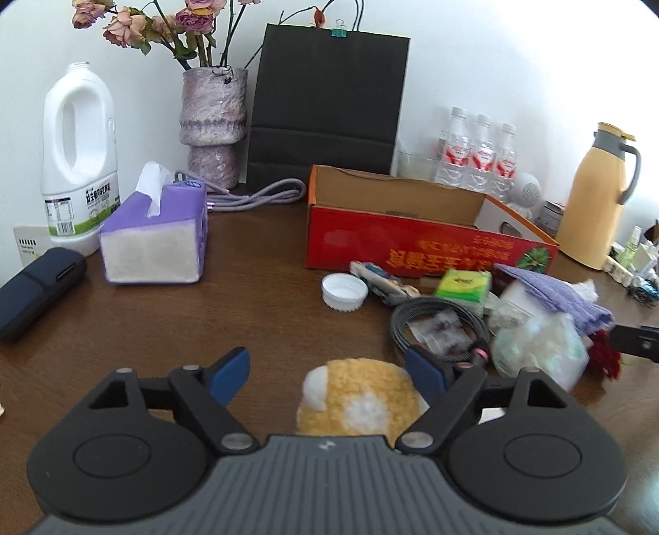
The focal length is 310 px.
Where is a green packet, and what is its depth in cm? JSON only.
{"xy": [464, 285], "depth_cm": 28.9}
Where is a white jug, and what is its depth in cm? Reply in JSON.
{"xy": [78, 165], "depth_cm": 26.3}
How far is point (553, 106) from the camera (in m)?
0.52
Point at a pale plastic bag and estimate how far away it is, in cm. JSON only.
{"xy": [540, 346], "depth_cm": 18.3}
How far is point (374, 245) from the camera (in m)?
0.32
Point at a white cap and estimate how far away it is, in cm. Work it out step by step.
Pixel: (344, 291)
Endpoints: (321, 290), (367, 294)
Size in pixels = sqrt((367 - 321)^2 + (294 - 290)^2) = 46 px
Physical size ≈ 4.1 cm
Depth = focal length * physical size / size in pixels = 310 * 4.1 / 46 = 27.6 cm
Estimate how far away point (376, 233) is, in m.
0.31
